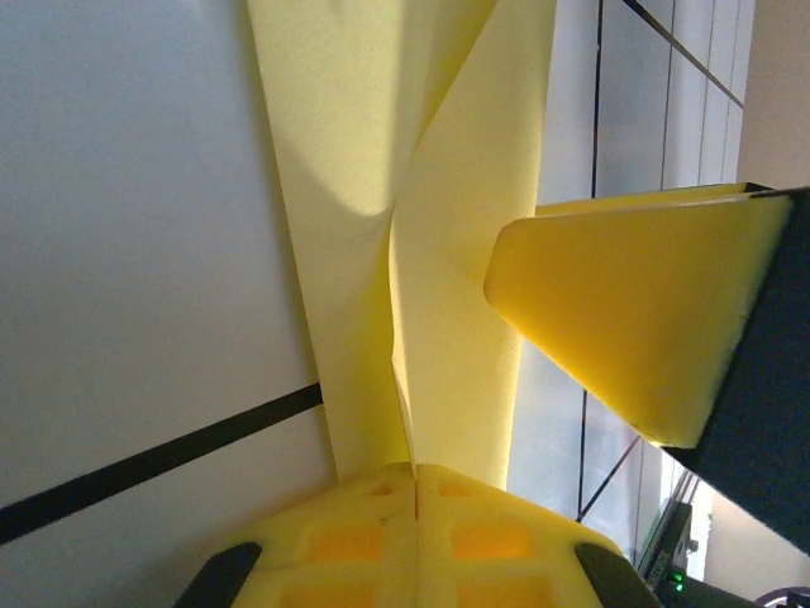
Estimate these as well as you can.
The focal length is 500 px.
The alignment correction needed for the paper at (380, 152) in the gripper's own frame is 0.01 metres to the left and 0.06 metres up.
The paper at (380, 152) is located 0.06 metres from the end effector's fingertips.
